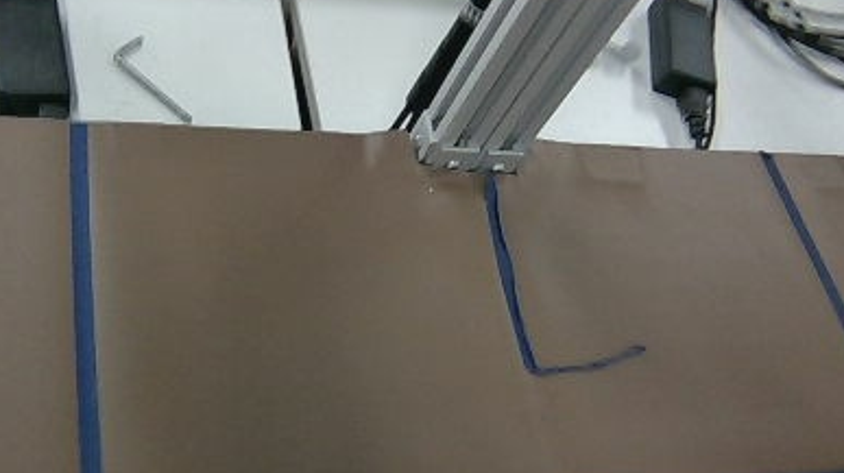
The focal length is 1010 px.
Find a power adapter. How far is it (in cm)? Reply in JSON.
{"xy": [677, 25], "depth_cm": 85.8}
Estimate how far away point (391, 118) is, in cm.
74.2
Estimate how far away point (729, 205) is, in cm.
68.9
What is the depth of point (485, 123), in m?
0.588
